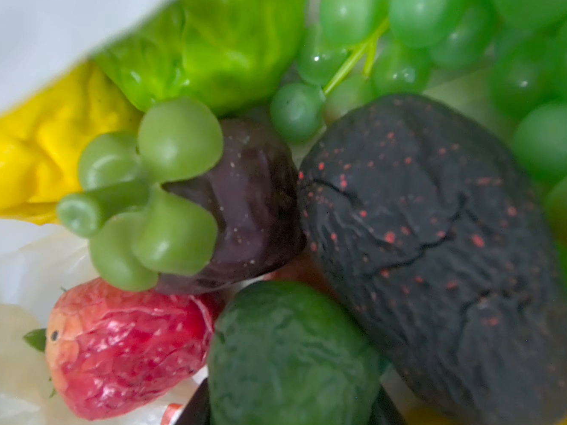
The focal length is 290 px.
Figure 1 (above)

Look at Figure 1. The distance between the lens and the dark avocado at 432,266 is 5.6 cm.
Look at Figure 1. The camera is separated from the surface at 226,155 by 7.0 cm.
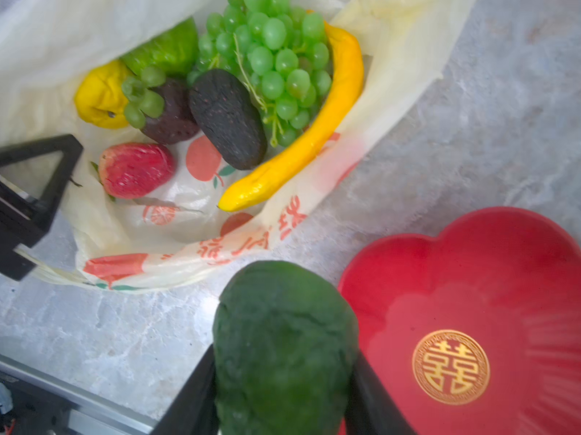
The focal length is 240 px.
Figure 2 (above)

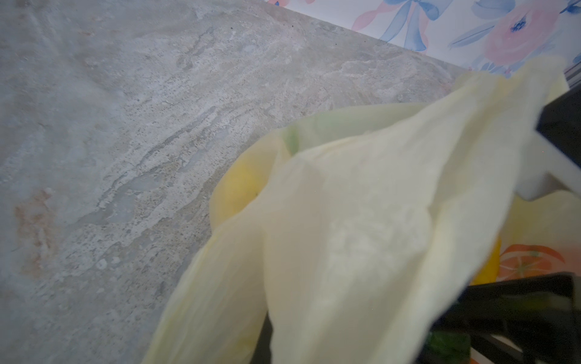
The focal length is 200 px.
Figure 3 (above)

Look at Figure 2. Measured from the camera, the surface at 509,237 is 17.6 cm away.
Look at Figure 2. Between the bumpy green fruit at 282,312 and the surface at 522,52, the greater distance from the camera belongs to the surface at 522,52.
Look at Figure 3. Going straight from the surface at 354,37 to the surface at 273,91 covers 24.8 cm.
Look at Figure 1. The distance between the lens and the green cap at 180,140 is 6.3 cm.
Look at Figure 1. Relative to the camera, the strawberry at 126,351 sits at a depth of 9.5 cm.
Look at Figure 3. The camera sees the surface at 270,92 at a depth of 24.8 cm.
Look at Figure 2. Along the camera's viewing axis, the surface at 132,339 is 26.7 cm out.
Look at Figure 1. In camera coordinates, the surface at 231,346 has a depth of 7.1 cm.
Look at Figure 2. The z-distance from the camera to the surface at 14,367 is 29.2 cm.
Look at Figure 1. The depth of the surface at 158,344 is 9.7 cm.
